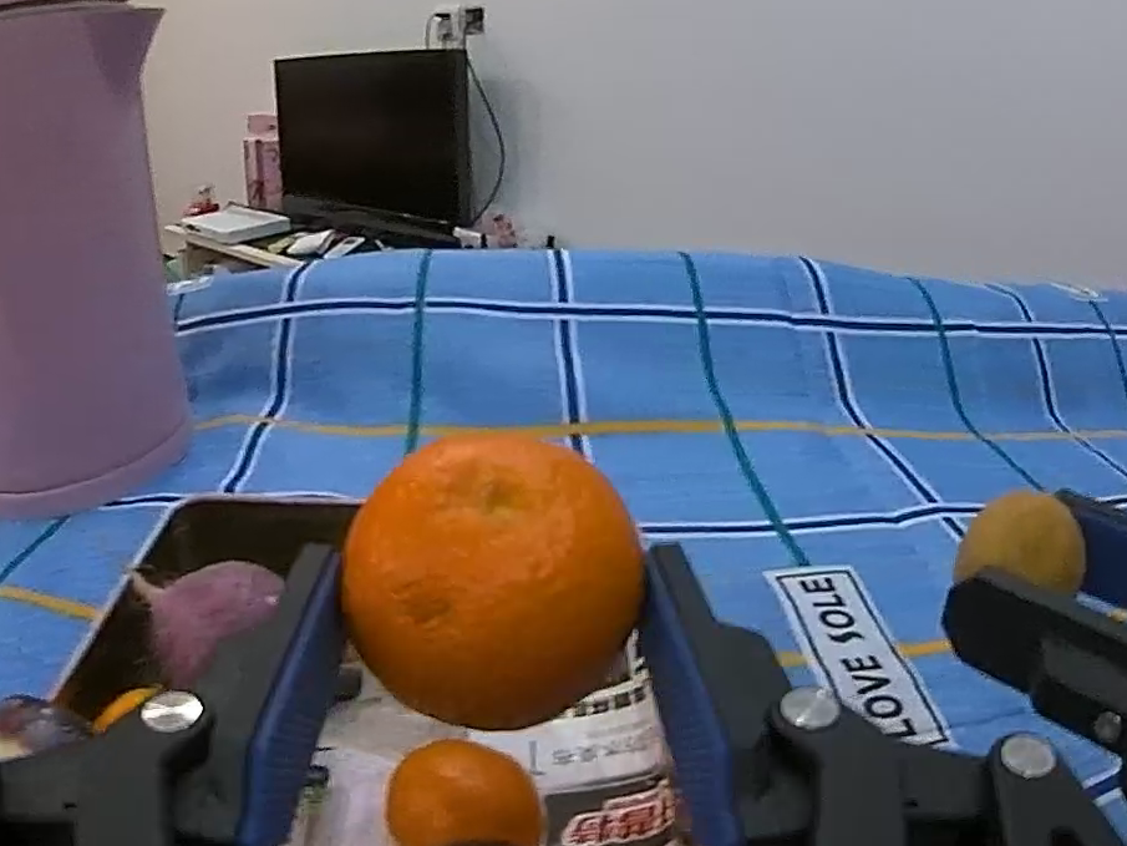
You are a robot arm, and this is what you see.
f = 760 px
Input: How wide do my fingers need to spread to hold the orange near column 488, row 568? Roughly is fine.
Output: 4cm
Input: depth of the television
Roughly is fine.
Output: 194cm
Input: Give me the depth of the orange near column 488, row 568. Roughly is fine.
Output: 10cm
